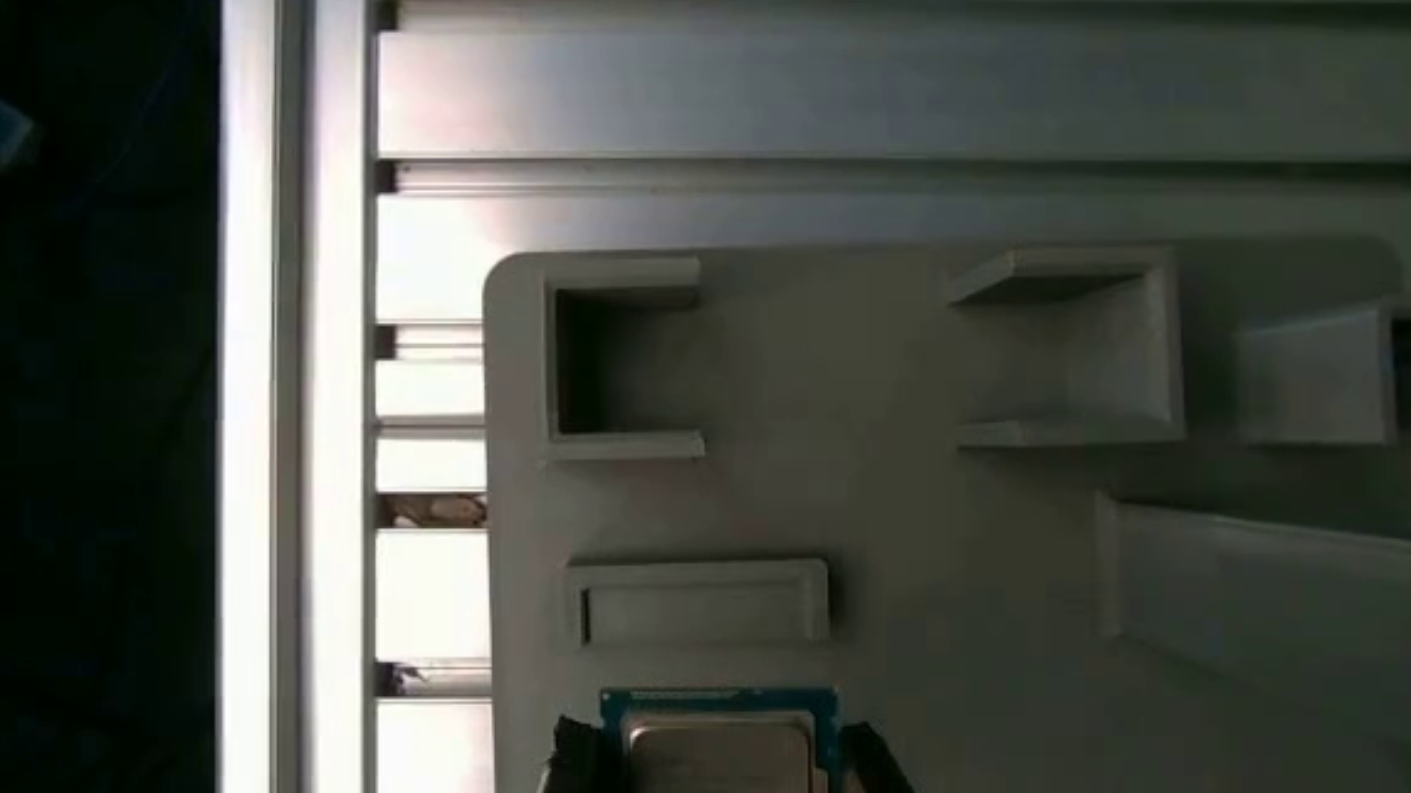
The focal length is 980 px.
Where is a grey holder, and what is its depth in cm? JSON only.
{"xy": [1086, 312], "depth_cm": 21.4}
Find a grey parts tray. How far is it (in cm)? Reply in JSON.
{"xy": [794, 465], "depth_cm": 22.3}
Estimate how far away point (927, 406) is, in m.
0.224
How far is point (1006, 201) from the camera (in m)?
0.234
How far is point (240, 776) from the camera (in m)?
0.226
